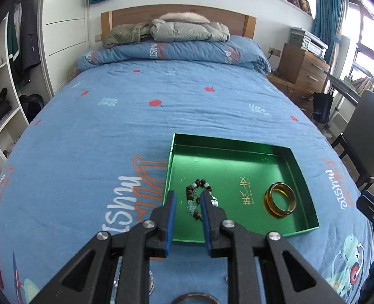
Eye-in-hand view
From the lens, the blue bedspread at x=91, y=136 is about 35 cm away.
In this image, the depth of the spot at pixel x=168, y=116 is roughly 43 cm.
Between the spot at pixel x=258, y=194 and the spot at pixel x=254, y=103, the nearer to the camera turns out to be the spot at pixel x=258, y=194.
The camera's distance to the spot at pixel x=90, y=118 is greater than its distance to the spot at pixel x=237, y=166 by 9 cm.
